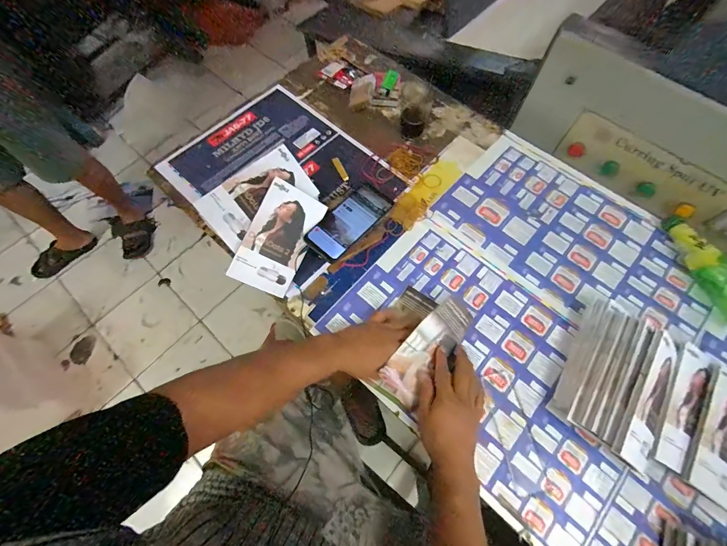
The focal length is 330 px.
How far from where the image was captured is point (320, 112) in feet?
2.416

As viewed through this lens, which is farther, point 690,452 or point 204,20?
point 204,20

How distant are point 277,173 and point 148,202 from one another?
132.9cm

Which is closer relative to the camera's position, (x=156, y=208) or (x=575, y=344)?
(x=575, y=344)

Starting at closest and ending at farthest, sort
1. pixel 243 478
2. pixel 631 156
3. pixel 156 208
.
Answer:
1. pixel 243 478
2. pixel 631 156
3. pixel 156 208

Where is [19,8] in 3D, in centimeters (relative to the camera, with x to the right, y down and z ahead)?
(-132.5, -101.8, 125.4)

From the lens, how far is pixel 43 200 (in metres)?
1.485

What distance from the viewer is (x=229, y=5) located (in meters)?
1.904

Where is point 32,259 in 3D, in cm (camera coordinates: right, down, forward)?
(-147.0, -6.1, 144.4)

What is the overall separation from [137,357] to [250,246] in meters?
1.077

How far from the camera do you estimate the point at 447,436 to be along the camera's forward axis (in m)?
0.432

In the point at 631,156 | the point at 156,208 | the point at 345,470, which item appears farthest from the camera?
the point at 156,208

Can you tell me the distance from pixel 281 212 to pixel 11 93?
1686mm

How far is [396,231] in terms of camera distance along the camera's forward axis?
618 millimetres

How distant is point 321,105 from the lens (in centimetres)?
74.2

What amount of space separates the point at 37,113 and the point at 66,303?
2.774 ft

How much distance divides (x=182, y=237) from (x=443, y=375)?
1.376 meters

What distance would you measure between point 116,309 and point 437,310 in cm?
141.6

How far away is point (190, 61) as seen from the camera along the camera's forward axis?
6.209ft

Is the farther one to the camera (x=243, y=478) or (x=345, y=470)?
(x=345, y=470)

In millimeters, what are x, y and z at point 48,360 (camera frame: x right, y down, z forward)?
(-1187, 331, 1225)

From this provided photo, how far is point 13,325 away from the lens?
135.3 centimetres

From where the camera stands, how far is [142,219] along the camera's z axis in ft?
4.973
